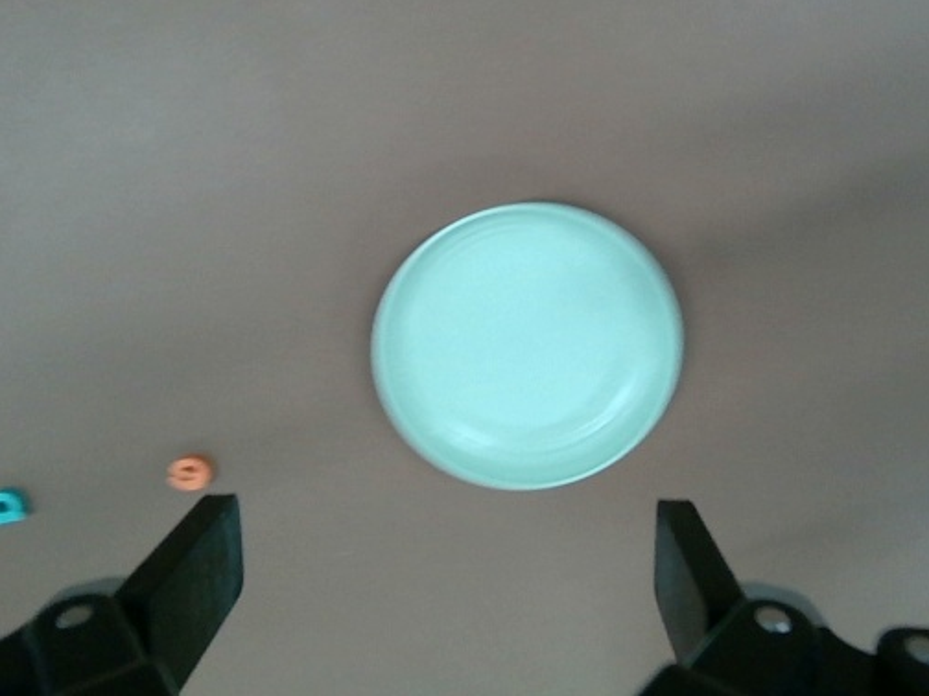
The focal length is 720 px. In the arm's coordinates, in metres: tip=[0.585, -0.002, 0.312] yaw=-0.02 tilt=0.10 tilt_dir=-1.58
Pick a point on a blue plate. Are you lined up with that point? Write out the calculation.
Blue plate: pixel (528, 337)
Where the gripper would land: (480, 247)
Error right in the picture ≈ 0.031 m
Error up in the picture ≈ -0.064 m
Picture right, in the arm's axes = (cos(yaw), sin(yaw)) = (cos(-0.02), sin(-0.02)) = (1.000, -0.020)
Picture up, in the arm's axes = (-sin(yaw), cos(yaw)) = (0.020, 1.000)
Move = error right · picture right + error up · picture up = 0.031 · (1.000, -0.020) + (-0.064) · (0.020, 1.000) = (0.030, -0.065) m
Target = tip + move = (0.585, -0.002) + (0.030, -0.065) = (0.615, -0.067) m
Length of the move = √(0.030² + (-0.065)²) = 0.072 m
Lined up (within 0.02 m)? 0.072 ≥ 0.02, so no
